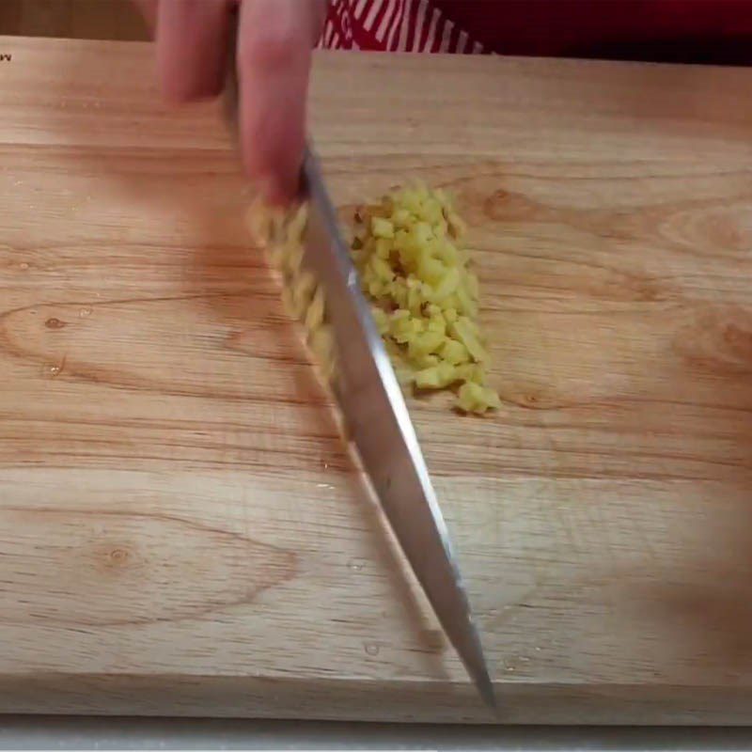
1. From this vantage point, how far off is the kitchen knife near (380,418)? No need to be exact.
19 inches or so.
